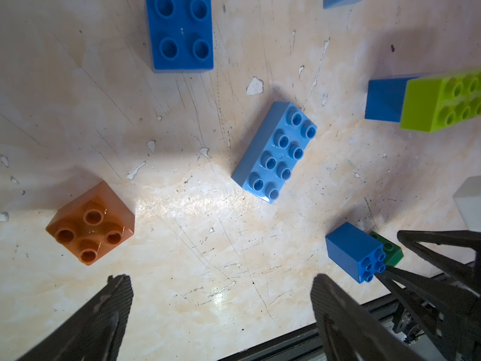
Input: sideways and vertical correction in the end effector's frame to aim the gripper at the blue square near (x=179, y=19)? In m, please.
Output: left by 0.019 m and up by 0.106 m
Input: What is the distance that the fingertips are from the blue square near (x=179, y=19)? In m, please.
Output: roughly 0.121 m
